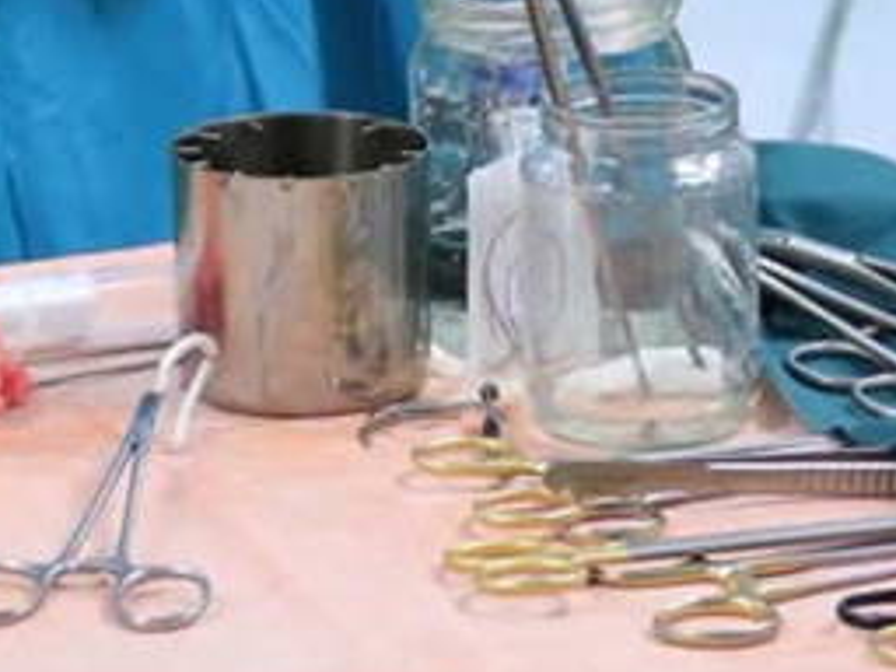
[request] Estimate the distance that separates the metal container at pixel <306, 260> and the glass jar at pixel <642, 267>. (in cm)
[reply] Around 9.8 cm
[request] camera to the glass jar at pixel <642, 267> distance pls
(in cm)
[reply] Around 120.5 cm
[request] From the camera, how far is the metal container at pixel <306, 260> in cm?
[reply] Around 119.7 cm
